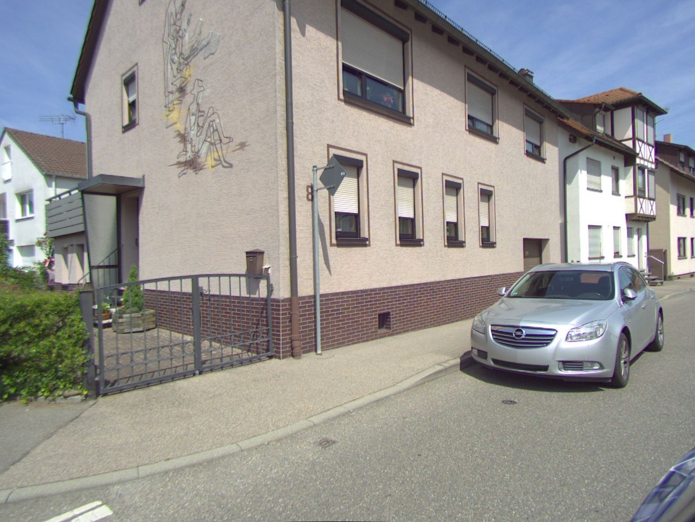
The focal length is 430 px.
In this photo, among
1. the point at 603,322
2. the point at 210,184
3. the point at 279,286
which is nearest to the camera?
the point at 603,322

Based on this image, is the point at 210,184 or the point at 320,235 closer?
the point at 320,235

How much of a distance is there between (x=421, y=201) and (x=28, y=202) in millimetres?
21897

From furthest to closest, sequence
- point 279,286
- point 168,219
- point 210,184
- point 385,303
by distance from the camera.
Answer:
point 168,219
point 385,303
point 210,184
point 279,286

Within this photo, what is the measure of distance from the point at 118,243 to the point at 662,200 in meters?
30.7

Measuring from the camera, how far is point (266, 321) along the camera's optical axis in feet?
21.2

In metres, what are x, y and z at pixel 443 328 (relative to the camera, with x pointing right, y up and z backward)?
(1.97, -1.33, -8.94)

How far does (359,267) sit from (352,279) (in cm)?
27

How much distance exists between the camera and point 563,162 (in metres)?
18.6

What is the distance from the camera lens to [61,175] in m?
20.1

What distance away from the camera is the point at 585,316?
17.2 ft

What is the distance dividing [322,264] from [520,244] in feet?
26.9

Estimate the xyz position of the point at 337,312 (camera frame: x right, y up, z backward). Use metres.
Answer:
(-0.17, -0.81, -7.07)

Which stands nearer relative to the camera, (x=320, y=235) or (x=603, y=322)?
(x=603, y=322)

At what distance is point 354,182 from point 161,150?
4179 mm

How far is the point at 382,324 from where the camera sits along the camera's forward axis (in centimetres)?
816

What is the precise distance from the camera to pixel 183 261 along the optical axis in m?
8.11

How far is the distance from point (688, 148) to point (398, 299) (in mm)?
30702

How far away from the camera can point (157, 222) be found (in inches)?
351

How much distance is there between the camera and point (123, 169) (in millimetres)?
10117

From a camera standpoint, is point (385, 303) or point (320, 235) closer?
point (320, 235)

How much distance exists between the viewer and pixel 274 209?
20.7 feet

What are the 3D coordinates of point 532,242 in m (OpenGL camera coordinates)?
(6.15, 0.58, -14.51)
